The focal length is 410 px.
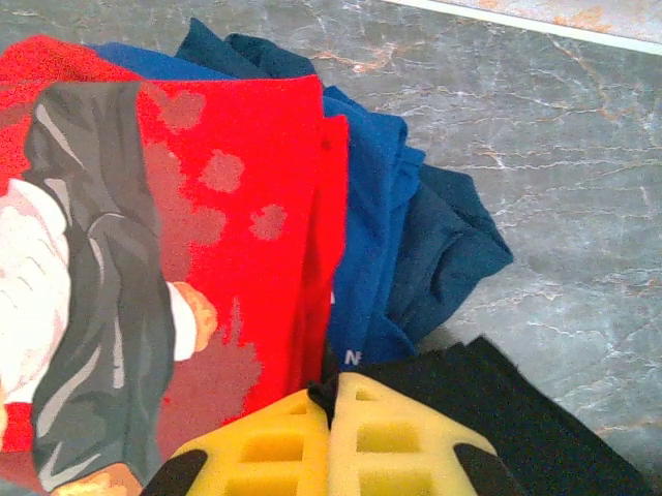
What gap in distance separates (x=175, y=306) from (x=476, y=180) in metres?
0.207

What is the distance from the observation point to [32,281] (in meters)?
0.183

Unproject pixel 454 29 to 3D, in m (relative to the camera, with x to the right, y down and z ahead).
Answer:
(0.091, -0.156, 0.286)

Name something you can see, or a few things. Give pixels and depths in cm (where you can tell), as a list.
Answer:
- blue t-shirt (388, 233)
- red t-shirt (243, 207): 17.0 cm

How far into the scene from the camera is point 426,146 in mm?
275

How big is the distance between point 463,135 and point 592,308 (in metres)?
0.142

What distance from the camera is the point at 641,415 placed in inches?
10.15

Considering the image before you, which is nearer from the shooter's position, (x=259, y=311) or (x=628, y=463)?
(x=259, y=311)

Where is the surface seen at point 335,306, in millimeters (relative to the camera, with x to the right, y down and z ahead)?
(5, 29, 209)

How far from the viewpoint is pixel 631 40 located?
0.288 metres

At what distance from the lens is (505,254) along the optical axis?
0.804 feet

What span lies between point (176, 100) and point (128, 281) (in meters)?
0.080

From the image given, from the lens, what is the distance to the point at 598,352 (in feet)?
0.859

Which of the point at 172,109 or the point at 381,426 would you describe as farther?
the point at 172,109

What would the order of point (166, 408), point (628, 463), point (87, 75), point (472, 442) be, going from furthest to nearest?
point (628, 463) > point (87, 75) > point (166, 408) > point (472, 442)

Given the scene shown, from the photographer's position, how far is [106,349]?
0.170m

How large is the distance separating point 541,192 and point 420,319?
0.407 feet

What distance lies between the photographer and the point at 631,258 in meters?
0.269
